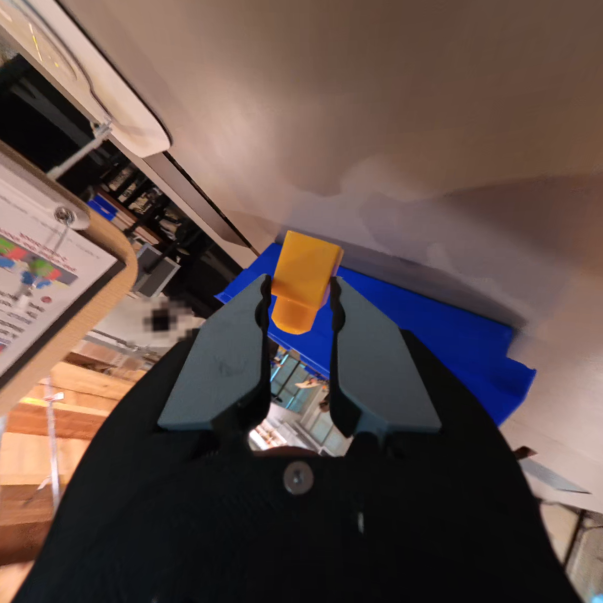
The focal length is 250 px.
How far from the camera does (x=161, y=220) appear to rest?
412.7 cm

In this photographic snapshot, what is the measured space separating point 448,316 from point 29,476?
4327 mm

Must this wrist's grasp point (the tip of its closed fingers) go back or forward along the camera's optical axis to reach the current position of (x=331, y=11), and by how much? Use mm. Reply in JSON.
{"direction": "back", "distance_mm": 58}

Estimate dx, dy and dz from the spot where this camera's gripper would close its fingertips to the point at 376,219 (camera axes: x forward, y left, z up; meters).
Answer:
(0.024, -0.053, 0.043)

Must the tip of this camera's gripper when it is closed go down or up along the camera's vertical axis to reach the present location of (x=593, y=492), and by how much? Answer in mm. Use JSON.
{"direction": "down", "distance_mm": 354}

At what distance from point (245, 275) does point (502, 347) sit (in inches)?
10.12

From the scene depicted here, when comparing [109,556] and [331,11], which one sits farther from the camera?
[331,11]

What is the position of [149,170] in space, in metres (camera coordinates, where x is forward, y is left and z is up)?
(0.390, 0.234, 0.202)

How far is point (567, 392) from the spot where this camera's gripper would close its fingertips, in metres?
0.258

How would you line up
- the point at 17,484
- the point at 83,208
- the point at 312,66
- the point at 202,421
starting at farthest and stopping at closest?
the point at 17,484 > the point at 83,208 > the point at 312,66 > the point at 202,421

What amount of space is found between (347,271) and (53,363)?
30.4 centimetres

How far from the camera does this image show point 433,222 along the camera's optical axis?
0.149 meters

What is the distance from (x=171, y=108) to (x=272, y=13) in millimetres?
149

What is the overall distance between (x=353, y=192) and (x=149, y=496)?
17.4 centimetres

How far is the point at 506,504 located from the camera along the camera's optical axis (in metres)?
0.049

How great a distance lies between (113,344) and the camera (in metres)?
4.688

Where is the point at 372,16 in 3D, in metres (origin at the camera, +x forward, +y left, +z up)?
(0.089, -0.025, 0.100)

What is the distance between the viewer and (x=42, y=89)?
122.4 centimetres

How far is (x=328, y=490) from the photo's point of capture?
48mm

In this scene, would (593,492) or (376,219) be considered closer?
(376,219)

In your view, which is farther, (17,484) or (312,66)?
(17,484)

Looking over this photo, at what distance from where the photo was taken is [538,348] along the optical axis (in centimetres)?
19.2

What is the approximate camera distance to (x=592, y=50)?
0.223 ft

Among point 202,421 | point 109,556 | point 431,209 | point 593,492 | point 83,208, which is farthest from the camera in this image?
point 593,492

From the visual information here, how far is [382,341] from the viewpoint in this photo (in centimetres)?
8.8

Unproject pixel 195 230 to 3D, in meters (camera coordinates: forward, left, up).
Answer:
(2.043, 0.853, 0.572)

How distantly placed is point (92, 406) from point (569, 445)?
5.525 meters
